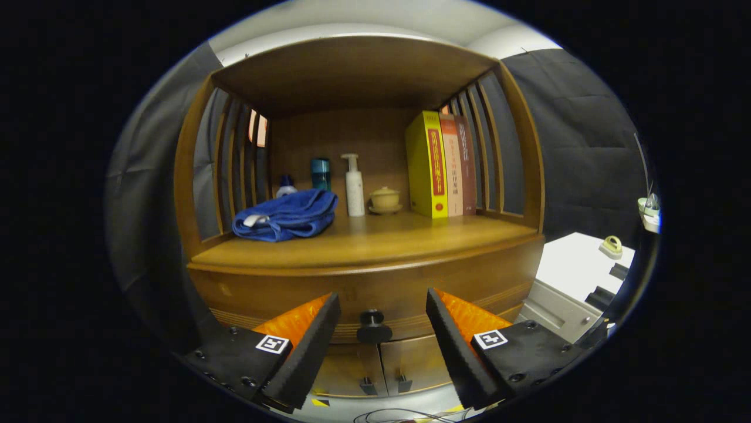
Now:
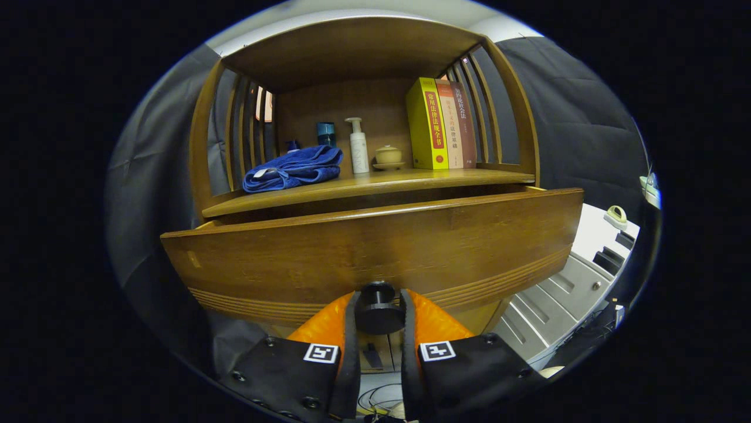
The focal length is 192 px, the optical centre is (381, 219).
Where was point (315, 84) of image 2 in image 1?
[311, 111]
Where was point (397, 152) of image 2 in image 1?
[394, 196]
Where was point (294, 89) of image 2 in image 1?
[289, 115]
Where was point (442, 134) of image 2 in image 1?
[443, 179]
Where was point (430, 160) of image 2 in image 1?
[430, 207]
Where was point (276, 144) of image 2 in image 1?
[268, 175]
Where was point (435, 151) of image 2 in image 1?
[435, 199]
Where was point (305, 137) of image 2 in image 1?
[298, 171]
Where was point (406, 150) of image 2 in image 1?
[403, 191]
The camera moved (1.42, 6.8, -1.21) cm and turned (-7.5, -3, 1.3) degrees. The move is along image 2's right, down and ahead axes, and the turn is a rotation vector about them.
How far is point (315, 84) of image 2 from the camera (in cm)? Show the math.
In image 1: (311, 111)
Lens distortion: too large to triangulate
Depth ≈ 45.5 cm
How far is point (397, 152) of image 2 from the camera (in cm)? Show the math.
In image 1: (394, 196)
Lens distortion: too large to triangulate
Depth ≈ 48.0 cm
